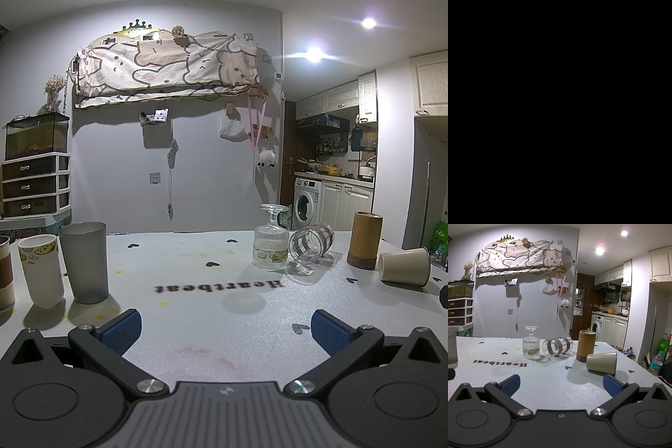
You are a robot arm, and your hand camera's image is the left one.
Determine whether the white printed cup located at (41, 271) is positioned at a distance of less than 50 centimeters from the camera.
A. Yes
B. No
A
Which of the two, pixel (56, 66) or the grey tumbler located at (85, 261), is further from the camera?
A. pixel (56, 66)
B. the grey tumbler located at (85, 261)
A
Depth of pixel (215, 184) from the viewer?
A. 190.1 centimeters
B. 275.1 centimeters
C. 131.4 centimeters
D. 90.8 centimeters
C
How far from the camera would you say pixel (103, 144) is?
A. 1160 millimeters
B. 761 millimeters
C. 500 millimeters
A
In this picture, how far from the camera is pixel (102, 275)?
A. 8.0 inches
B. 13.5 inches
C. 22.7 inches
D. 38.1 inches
B
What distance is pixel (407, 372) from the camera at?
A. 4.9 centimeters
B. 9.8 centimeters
A
